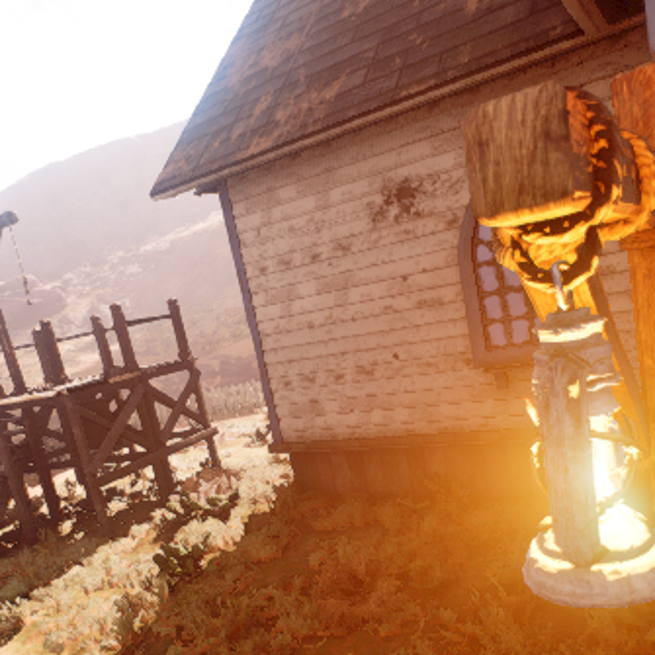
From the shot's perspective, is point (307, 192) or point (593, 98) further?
point (307, 192)

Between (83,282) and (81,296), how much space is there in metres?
3.20

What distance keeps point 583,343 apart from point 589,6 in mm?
5706

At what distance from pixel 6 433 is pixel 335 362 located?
636cm

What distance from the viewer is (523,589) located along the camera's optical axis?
5.42m

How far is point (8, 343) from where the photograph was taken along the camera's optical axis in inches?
428

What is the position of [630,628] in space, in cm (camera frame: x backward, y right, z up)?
(-446, 237, -234)

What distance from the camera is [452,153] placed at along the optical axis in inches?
303

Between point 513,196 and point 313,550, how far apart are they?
23.7 feet

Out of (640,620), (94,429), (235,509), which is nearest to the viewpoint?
(640,620)

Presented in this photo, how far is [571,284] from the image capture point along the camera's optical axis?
3.04ft

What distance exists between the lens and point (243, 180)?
30.7 feet

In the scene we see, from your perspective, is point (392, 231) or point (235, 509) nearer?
point (392, 231)

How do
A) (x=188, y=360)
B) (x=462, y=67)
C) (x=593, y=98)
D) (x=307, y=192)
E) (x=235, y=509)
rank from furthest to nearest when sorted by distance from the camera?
(x=188, y=360), (x=235, y=509), (x=307, y=192), (x=462, y=67), (x=593, y=98)

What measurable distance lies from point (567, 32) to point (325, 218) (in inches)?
139

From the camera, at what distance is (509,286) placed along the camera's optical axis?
17.4 m

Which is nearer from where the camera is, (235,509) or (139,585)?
(139,585)

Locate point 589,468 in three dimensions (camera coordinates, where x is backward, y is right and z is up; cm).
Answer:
(-85, 37, -20)

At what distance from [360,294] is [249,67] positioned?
4.39 m

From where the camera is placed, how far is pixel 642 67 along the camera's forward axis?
2.05 m

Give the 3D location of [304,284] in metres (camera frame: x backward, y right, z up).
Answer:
(-9.05, -0.31, 0.53)

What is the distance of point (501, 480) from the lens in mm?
7890

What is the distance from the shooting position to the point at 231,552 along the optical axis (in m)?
7.58
